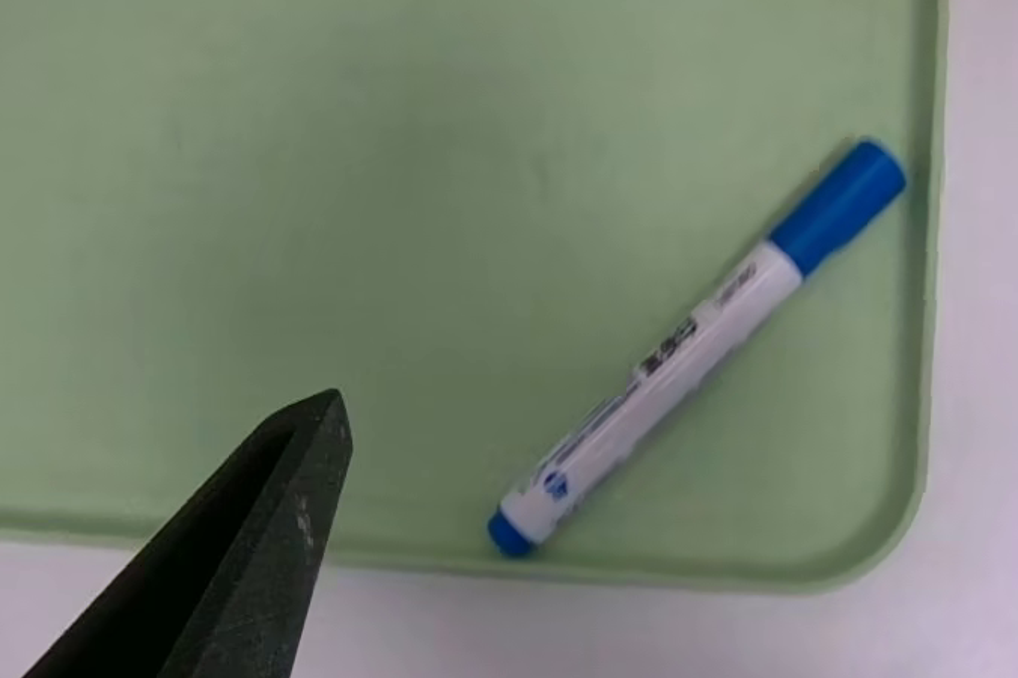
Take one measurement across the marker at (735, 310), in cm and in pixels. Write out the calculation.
True span ≈ 14.4 cm
Opposite edges: (498, 548), (890, 156)
Span in pixels = sqrt((890 - 498)^2 + (548 - 156)^2) = 554 px
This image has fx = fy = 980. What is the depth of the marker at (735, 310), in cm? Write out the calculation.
Distance from the camera = focal length * true span / span in pixels = 980 * 14.4 / 554 = 25.5 cm
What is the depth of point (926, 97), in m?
0.265
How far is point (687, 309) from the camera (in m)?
0.272
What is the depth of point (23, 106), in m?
0.296
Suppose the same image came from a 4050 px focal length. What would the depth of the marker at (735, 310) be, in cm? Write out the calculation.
Distance from the camera = focal length * true span / span in pixels = 4050 * 14.4 / 554 = 105.3 cm
